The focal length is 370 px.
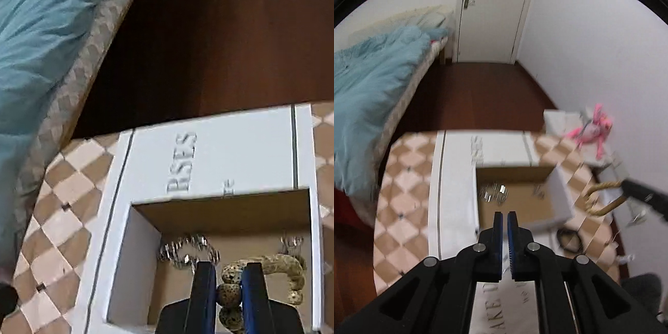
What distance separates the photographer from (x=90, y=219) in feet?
1.552

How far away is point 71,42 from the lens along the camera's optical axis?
0.741 meters

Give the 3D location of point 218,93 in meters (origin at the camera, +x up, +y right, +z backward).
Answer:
(0.246, 0.168, -1.205)

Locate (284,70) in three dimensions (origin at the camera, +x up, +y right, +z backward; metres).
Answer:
(0.322, 0.379, -1.143)

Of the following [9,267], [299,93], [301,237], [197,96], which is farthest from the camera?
[197,96]

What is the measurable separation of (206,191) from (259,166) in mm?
66

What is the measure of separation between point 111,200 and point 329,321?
30.4 centimetres

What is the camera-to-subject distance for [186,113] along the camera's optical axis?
1208mm

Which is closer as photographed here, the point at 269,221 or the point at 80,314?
the point at 269,221

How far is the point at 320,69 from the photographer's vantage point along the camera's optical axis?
1082 mm

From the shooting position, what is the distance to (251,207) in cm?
32.7

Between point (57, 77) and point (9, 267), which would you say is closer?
point (9, 267)

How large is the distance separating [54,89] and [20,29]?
6.59 inches

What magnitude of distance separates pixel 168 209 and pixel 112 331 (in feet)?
0.487

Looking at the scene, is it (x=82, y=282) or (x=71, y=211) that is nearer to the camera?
(x=82, y=282)

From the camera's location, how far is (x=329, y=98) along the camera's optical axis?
100.1 centimetres

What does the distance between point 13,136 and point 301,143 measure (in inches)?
17.94

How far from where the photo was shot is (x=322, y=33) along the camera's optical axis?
46.26 inches

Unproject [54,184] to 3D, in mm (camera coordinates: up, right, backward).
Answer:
(-26, -173, -547)

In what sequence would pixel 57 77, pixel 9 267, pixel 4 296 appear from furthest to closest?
pixel 57 77 > pixel 9 267 > pixel 4 296

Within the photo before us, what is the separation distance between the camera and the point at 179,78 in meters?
1.336

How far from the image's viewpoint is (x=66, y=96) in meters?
0.728

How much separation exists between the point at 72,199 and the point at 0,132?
0.603 feet
